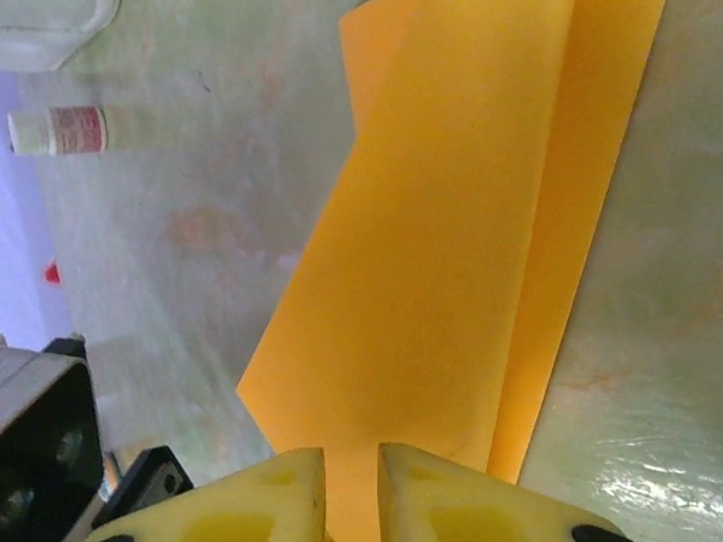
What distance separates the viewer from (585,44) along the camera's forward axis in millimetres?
90

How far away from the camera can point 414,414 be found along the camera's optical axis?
12.3cm

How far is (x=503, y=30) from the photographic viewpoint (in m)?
0.092

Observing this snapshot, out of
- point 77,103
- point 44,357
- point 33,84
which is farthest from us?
point 33,84

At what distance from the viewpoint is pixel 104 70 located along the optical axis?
320mm

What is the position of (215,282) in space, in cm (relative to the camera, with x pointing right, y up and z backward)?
(-6.5, -0.5, -24.5)

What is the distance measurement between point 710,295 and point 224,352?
0.206 metres

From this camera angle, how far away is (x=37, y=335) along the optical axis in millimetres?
673

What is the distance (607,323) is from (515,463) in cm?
4.1

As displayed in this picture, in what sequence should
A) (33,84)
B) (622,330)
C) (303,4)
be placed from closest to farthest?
1. (622,330)
2. (303,4)
3. (33,84)

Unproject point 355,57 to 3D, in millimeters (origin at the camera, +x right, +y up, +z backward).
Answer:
(-2, 54, -138)

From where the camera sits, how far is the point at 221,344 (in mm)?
254

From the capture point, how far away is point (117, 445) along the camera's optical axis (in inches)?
20.74

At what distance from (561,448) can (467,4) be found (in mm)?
88

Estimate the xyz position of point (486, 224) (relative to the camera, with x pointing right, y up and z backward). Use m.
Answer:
(0.023, 0.009, -0.103)

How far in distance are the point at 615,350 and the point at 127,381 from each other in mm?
412

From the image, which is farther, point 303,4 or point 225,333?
point 225,333

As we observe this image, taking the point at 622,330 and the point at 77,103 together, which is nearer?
the point at 622,330

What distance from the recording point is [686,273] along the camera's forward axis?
8.9 centimetres

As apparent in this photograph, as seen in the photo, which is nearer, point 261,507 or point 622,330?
point 261,507

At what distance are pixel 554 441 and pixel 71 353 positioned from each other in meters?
0.115

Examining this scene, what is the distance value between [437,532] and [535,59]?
0.239 ft

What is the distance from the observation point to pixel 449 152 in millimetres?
103
